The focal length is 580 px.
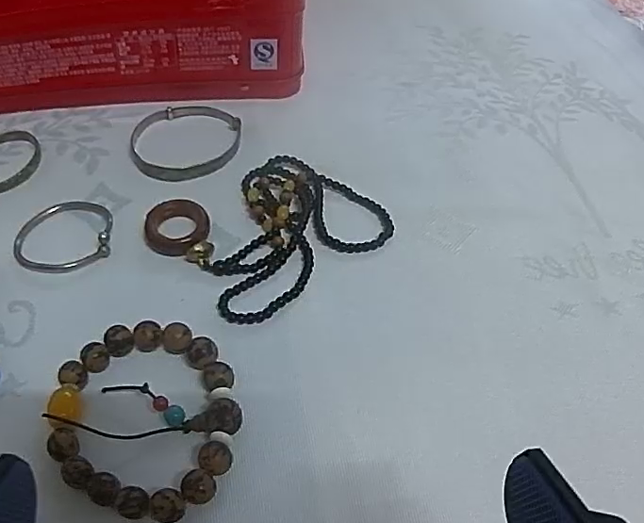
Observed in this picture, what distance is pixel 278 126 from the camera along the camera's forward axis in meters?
0.312

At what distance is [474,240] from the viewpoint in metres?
0.263

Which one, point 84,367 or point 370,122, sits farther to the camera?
point 370,122

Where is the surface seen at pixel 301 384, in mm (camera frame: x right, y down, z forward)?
(-7, 44, 207)

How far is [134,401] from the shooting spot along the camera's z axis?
19.5 centimetres

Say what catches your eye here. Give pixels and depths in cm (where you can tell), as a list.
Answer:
- open red tin (122,26): 28.7 cm
- brown bead bracelet (145,436)

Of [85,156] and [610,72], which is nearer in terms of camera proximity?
[85,156]

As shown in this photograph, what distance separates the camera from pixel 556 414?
20.4cm

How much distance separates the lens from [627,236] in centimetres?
27.6

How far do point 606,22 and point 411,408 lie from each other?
0.468 m

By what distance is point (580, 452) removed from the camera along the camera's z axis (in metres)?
0.194

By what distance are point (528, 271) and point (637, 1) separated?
1742mm

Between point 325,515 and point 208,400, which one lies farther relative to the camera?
point 208,400

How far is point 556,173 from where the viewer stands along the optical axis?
0.304 metres

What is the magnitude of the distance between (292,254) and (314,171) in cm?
5.8

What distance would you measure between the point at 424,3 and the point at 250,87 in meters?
0.216

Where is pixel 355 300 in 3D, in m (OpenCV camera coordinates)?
(0.014, 0.016, 0.235)

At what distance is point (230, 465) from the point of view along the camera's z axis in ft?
0.585
